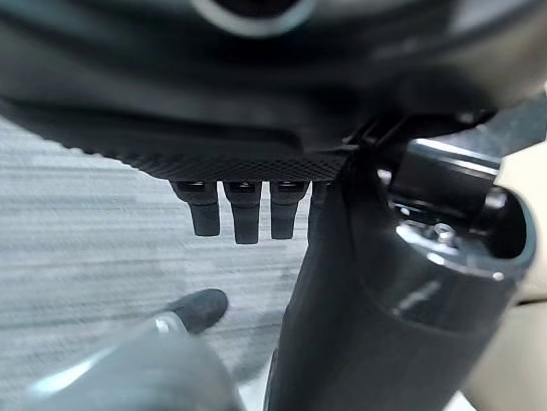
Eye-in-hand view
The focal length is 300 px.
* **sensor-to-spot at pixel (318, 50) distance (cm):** 4.8
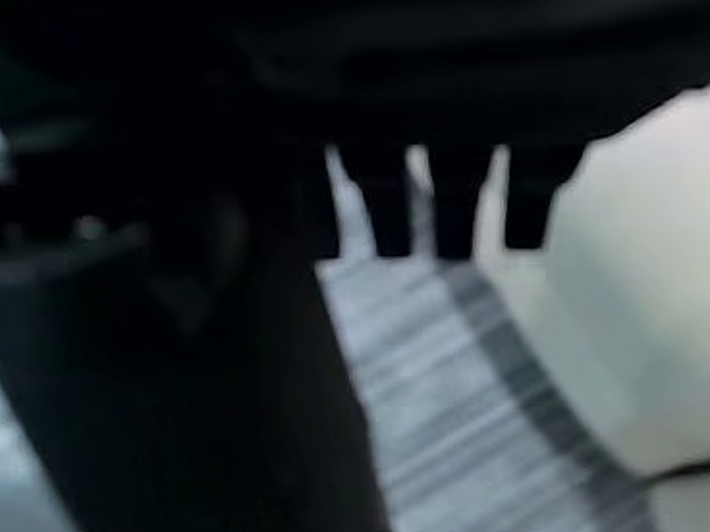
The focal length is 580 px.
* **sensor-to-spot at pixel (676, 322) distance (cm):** 23.5
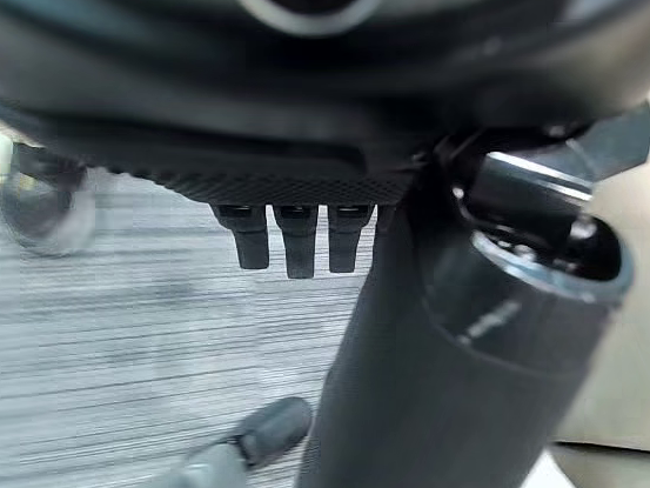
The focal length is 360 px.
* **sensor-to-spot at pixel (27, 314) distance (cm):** 52.4
